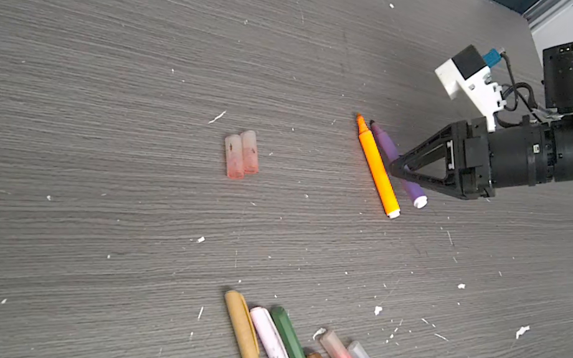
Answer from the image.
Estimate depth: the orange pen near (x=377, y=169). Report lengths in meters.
Roughly 0.48 m.
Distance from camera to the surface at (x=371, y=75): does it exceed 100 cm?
No.
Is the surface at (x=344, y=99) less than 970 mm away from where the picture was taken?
Yes.
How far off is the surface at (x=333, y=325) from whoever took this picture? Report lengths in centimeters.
Roughly 39 cm.
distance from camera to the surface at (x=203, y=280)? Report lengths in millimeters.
Roughly 347 mm.
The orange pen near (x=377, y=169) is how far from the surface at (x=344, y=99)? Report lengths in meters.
Roughly 0.09 m.
